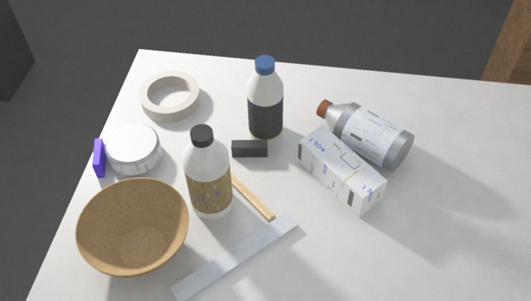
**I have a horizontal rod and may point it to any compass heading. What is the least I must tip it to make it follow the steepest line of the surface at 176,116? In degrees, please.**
90 degrees

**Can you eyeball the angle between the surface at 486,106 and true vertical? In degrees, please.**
90 degrees

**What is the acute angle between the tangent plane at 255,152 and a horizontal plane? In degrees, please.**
90 degrees

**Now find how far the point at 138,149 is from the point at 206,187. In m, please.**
0.17 m

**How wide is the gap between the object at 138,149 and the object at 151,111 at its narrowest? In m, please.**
0.04 m

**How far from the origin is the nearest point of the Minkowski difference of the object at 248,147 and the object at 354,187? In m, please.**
0.05 m

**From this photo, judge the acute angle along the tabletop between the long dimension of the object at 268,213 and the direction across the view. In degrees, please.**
49 degrees

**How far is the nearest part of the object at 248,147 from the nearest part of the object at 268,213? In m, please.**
0.03 m

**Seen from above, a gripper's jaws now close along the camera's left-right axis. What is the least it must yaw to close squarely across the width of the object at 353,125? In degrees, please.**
49 degrees

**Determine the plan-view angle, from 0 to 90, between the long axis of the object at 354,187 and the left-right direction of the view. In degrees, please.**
51 degrees

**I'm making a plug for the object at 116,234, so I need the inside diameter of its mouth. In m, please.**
0.15 m

